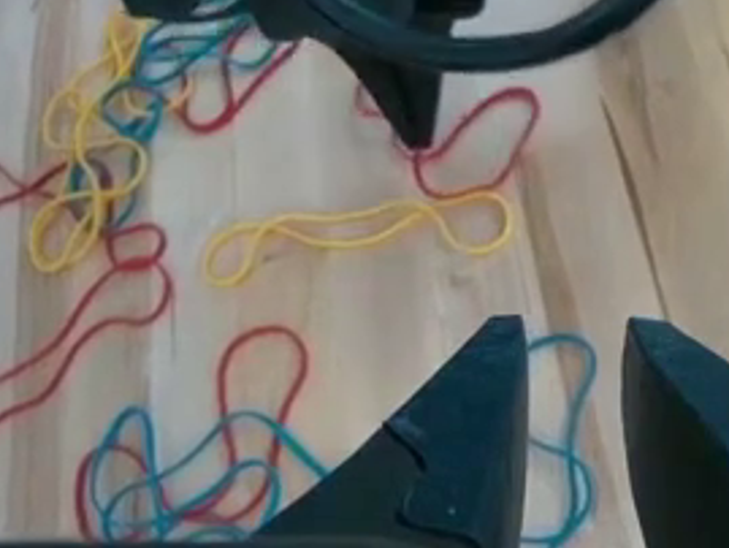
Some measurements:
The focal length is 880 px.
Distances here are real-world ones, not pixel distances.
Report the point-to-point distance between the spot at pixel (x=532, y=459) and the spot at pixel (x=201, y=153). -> approximately 22.5 centimeters
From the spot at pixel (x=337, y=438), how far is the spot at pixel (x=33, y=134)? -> approximately 25.7 centimeters
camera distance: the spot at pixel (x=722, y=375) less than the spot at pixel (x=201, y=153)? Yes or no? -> yes
